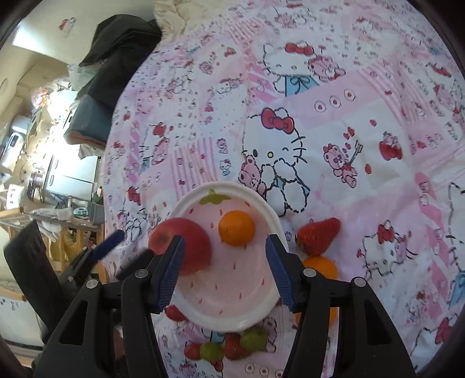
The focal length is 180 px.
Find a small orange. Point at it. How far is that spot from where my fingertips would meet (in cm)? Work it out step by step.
Where the fingertips would meet: at (226, 242), depth ≈ 12.9 cm
Small orange: at (236, 226), depth ≈ 19.7 cm
Ahead = object depth − fingertip depth = 19.7 − 12.9 = 6.8 cm
Right of the fingertips ≈ 1.1 cm
Down from the fingertips ≈ 0.0 cm
Straight-line distance = √(ahead² + right² + down²) = √(6.8² + 1.1² + 0.0²) = 6.9 cm
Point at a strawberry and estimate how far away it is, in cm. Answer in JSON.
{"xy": [314, 238], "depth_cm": 14.6}
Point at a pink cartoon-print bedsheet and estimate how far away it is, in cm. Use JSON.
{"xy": [331, 108], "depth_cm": 16.7}
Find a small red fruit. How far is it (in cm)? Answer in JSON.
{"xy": [171, 311], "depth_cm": 21.3}
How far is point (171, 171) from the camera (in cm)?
28.6
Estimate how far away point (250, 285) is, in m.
0.200
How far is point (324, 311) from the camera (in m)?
0.047
